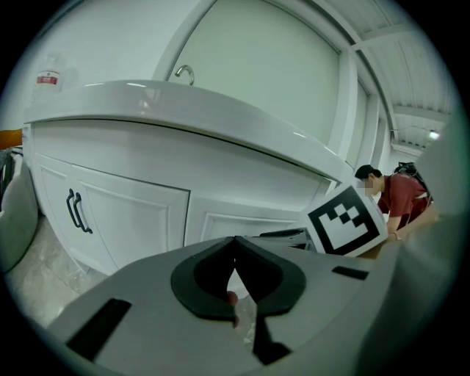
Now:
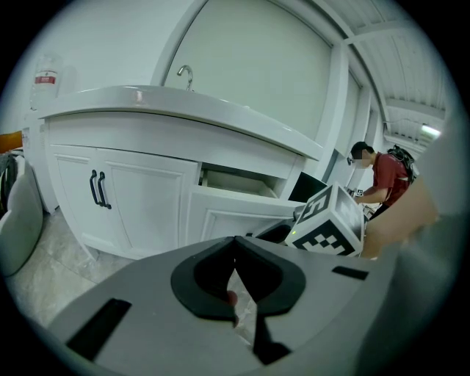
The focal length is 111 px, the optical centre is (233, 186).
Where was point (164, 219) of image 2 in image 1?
[152, 252]
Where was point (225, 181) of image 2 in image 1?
hidden
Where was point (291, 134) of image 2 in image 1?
[322, 153]
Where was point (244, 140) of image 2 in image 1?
[256, 161]
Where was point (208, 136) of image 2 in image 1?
[204, 154]
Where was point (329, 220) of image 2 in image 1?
moved
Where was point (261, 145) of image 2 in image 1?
[279, 168]
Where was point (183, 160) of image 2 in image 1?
[169, 188]
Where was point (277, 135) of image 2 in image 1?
[305, 155]
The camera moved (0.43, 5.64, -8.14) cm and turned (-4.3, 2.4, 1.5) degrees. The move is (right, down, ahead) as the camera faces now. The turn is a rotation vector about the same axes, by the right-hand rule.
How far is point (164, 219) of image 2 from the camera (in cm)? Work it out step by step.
Same point in image 1: (152, 252)
Lens distortion: too large to triangulate
Estimated depth ~ 30.5 cm
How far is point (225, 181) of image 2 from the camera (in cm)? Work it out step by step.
Same point in image 1: hidden, so can't triangulate
Estimated depth ~ 41.6 cm
